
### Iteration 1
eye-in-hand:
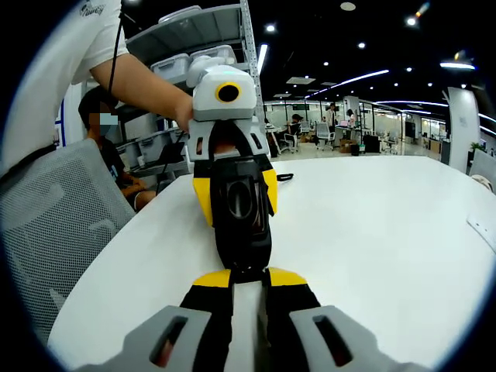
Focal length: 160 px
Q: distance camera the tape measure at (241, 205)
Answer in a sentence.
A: The tape measure at (241, 205) is at a depth of 120 mm.
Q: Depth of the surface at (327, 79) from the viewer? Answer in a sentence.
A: The surface at (327, 79) has a depth from the camera of 4161 mm.
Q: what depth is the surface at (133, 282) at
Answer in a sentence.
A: The surface at (133, 282) sits 110 mm from the camera.

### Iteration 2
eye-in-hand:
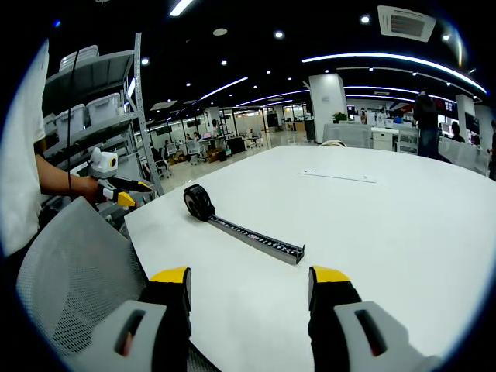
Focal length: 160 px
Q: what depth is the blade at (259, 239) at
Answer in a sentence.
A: Looking through the camera, the blade at (259, 239) is about 289 mm away.
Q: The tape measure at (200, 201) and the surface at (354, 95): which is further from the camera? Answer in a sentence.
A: Comparing how far the tape measure at (200, 201) and the surface at (354, 95) are from the camera, the farther is the surface at (354, 95).
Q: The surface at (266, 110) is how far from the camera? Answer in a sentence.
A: In camera coordinates, the surface at (266, 110) has a depth of 5495 mm.
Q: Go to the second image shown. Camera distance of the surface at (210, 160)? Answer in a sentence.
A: From where the picture was taken, the surface at (210, 160) is about 4939 mm away.
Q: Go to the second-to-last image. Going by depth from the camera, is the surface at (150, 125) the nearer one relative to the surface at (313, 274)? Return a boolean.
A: False
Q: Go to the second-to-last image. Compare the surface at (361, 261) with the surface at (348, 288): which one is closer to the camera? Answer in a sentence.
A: When the surface at (361, 261) and the surface at (348, 288) are compared by distance to the camera, the closer is the surface at (348, 288).
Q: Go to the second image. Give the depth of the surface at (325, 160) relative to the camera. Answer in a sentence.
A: The surface at (325, 160) has a depth from the camera of 698 mm.
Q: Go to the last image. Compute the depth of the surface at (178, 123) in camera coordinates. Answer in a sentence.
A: The distance between the lens and the surface at (178, 123) is 5393 mm.
